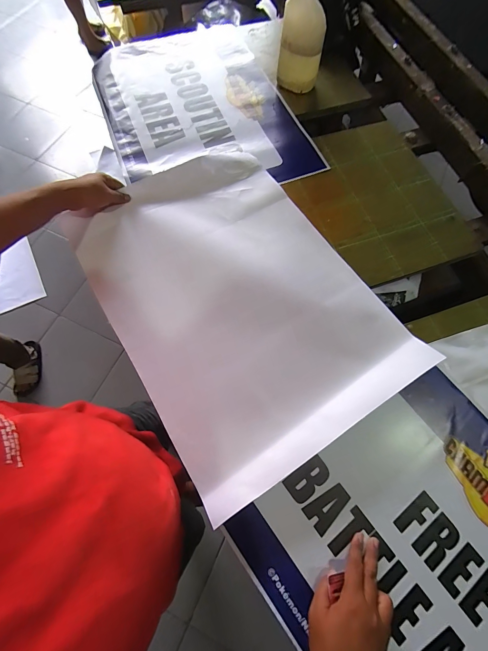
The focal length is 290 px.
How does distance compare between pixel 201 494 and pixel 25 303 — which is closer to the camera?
pixel 201 494

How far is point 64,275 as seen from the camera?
1595 millimetres

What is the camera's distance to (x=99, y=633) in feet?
0.69

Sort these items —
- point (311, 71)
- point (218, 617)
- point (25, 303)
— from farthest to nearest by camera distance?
point (25, 303) > point (218, 617) > point (311, 71)

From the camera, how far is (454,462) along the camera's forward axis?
444mm

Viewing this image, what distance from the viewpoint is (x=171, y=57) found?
766mm

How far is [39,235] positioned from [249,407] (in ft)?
5.77

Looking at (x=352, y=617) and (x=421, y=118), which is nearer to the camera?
(x=352, y=617)

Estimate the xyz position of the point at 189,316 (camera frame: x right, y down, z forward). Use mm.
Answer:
(-97, -16, 518)

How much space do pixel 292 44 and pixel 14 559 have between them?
0.94 metres

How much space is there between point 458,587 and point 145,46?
1.29 meters

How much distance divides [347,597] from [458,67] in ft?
3.65

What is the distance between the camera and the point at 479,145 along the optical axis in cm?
63.0

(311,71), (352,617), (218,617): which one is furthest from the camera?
(218,617)

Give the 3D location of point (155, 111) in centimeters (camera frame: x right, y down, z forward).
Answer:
(-21.9, -52.9, 71.9)

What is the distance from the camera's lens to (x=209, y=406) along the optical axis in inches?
18.80

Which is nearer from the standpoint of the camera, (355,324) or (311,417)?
(311,417)

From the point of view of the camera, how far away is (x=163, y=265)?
540 mm

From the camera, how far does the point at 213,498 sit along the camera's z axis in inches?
16.31

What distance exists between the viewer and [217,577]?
131.3cm

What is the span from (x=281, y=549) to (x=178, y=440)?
21.1 cm

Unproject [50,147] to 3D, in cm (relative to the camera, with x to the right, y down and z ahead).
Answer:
(-121.8, -112.0, 183.0)

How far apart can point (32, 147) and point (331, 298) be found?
2266 mm
